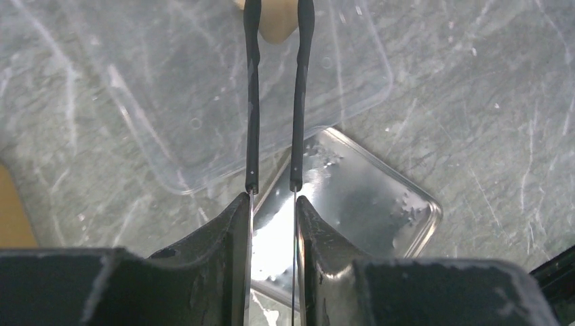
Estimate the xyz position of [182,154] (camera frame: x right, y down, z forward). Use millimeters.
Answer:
(-102, -10, 286)

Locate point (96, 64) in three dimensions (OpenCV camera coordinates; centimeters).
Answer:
(-17.4, -9.1, 26.5)

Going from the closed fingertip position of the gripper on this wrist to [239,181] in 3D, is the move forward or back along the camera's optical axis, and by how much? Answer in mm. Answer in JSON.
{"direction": "forward", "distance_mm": 148}

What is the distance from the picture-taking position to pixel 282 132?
0.973ft

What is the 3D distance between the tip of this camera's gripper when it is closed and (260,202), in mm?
156

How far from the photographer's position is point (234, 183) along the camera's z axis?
0.973 ft

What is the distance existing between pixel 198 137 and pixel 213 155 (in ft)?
0.075

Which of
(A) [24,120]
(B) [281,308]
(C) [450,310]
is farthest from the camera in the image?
(B) [281,308]

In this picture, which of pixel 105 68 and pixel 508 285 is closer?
pixel 508 285

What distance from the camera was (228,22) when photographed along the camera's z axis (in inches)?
10.88

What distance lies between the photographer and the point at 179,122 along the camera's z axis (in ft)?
0.924

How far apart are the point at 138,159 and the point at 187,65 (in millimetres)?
101

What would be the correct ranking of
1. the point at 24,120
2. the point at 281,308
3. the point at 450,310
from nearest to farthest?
1. the point at 450,310
2. the point at 24,120
3. the point at 281,308

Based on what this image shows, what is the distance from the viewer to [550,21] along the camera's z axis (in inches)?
12.77

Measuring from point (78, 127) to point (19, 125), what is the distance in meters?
0.049

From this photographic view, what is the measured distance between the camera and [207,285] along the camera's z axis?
2.53 inches

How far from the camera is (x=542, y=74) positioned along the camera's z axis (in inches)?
13.04

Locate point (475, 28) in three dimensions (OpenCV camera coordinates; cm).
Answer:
(20.4, -14.7, 31.3)

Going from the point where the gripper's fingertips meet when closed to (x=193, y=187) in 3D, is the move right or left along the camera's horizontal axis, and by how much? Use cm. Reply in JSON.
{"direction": "left", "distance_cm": 8.7}

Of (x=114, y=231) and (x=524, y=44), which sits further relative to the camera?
(x=524, y=44)

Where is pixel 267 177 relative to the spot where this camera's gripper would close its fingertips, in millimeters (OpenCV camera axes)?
(-14, -4, 151)

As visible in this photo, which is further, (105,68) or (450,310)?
(105,68)

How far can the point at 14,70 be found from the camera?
0.256 meters

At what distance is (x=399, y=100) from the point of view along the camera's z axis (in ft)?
1.019

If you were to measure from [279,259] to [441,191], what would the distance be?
0.649ft

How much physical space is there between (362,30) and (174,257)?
29.5 cm

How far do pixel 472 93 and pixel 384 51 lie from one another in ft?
0.375
